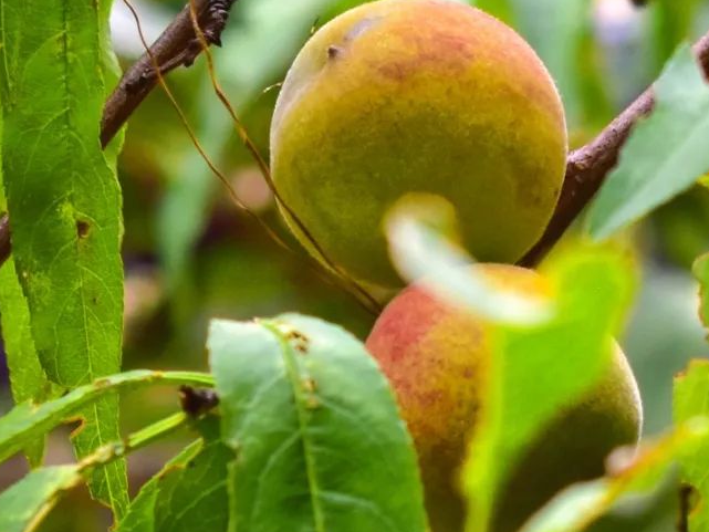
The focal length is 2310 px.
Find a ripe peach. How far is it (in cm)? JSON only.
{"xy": [417, 132], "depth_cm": 45.4}
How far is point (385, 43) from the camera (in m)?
0.462
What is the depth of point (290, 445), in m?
0.396
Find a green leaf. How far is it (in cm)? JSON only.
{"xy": [64, 176], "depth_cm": 45.2}
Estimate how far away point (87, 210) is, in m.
0.452
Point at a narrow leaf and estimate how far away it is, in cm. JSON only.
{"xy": [321, 496], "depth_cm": 39.3}
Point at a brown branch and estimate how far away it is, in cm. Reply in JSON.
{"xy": [708, 58], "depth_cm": 48.2}
